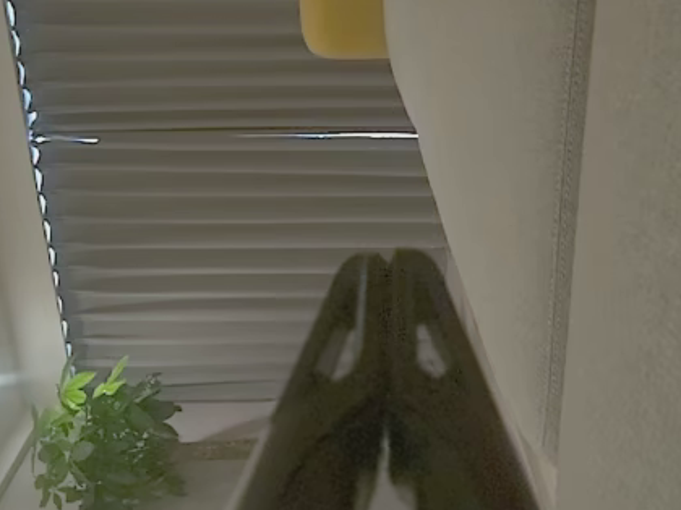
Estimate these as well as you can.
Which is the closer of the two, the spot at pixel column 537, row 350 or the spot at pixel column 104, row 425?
the spot at pixel column 537, row 350
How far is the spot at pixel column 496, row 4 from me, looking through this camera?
0.73 m
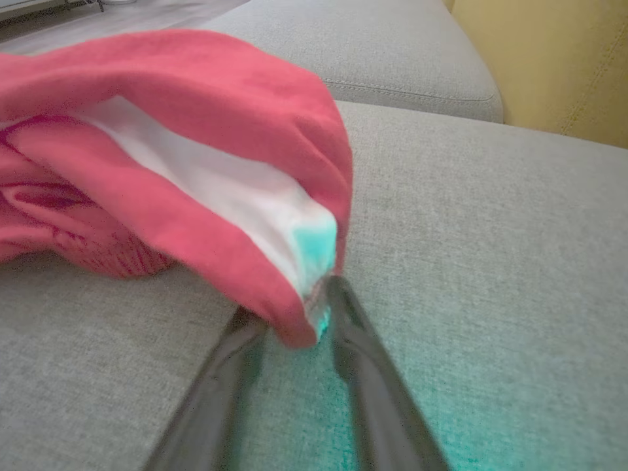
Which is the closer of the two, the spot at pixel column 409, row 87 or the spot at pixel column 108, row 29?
the spot at pixel column 409, row 87
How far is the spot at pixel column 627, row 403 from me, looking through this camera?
0.10 m
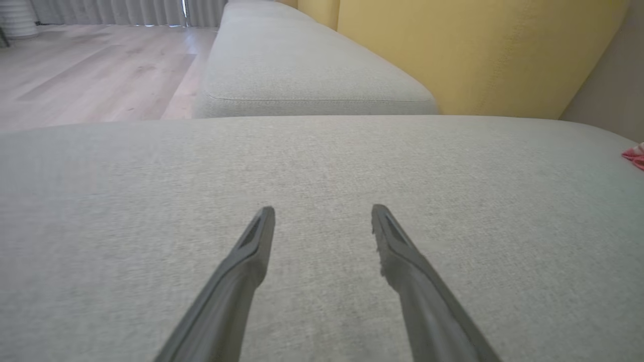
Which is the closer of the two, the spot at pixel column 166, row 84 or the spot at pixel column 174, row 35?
the spot at pixel column 166, row 84
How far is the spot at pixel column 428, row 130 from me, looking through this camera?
0.31 m
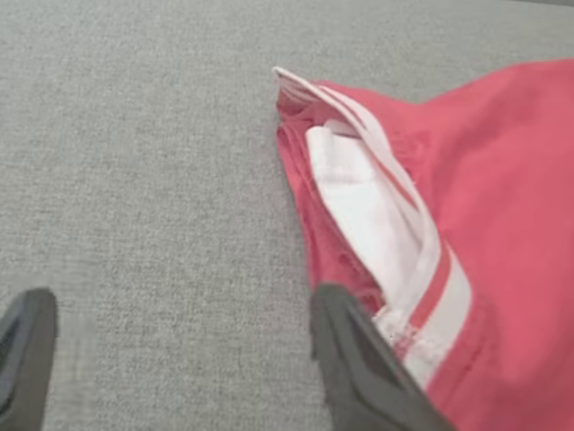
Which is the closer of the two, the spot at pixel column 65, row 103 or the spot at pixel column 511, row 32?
the spot at pixel column 65, row 103
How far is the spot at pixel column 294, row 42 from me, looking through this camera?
0.32 m
